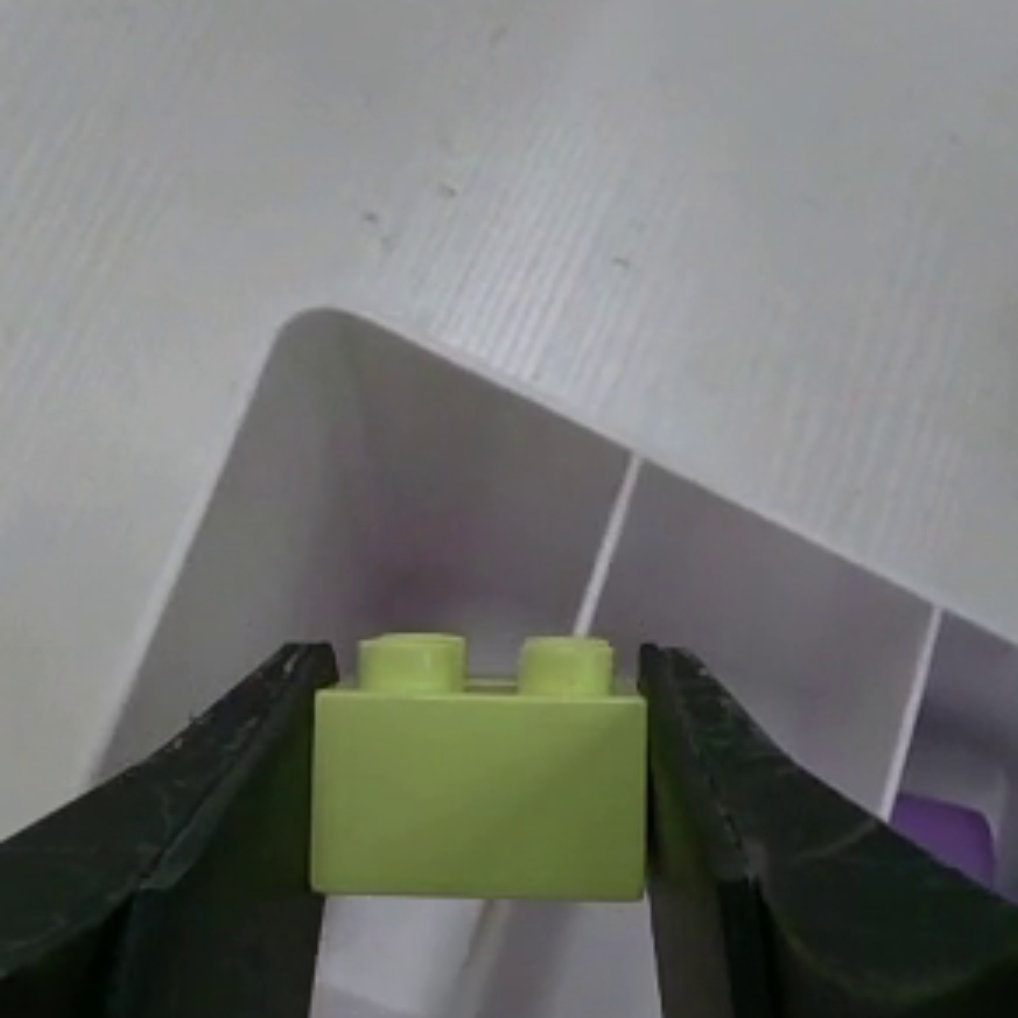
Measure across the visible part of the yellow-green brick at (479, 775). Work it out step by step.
Real size ≈ 2.0 cm
Endpoints: (479, 683), (479, 893)
Apparent size = 893 − 683 = 210 px
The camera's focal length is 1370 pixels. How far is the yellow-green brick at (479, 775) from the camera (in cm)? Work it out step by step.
Depth = focal length × real size / apparent size = 1370 × 2.0 / 210 = 13.0 cm
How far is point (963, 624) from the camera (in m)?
0.21
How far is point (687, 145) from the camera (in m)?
0.32
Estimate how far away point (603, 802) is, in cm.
12.9
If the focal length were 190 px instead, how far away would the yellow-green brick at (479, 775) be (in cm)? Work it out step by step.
Depth = focal length × real size / apparent size = 190 × 2.0 / 210 = 1.8 cm
